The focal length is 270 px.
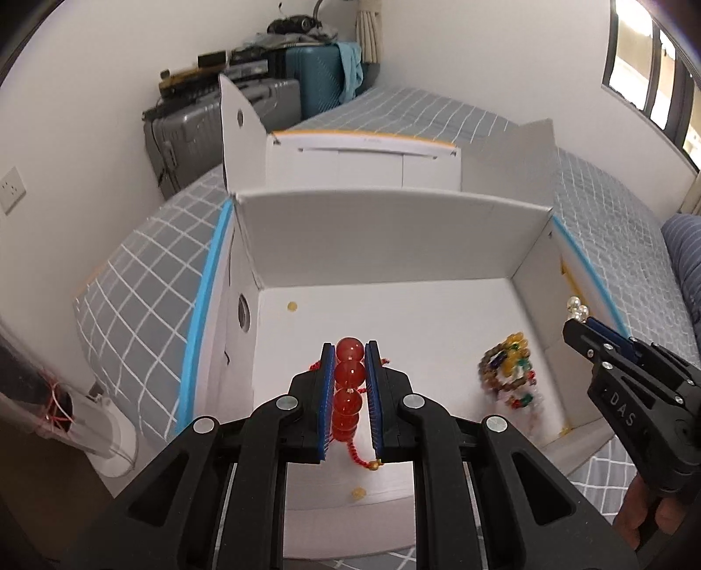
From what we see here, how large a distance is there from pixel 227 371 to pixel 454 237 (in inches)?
9.38

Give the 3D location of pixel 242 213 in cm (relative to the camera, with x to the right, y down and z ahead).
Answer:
(-8.7, -6.1, 20.5)

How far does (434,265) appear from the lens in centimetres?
28.8

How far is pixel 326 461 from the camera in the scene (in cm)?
18.5

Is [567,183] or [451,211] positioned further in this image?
[567,183]

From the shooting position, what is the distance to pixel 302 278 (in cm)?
28.0

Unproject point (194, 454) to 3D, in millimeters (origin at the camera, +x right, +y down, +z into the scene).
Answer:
(-41, 45, 53)

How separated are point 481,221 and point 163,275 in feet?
1.22

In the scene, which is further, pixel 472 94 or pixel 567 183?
pixel 472 94

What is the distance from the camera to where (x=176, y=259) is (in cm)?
29.7

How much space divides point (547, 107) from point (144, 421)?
56.34 inches

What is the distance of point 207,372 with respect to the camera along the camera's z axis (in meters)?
0.12

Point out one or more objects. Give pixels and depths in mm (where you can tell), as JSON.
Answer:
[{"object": "white stand", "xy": [88, 430]}, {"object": "red bead bracelet", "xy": [348, 394]}, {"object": "open white box", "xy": [372, 228], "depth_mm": 239}, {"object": "blue pillow", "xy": [683, 263]}]

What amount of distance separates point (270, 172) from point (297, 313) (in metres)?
0.26

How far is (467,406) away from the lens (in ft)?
0.72

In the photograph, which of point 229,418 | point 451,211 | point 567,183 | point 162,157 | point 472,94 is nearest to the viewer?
point 229,418

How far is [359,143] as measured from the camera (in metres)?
0.40

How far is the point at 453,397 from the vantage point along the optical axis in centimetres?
22.5
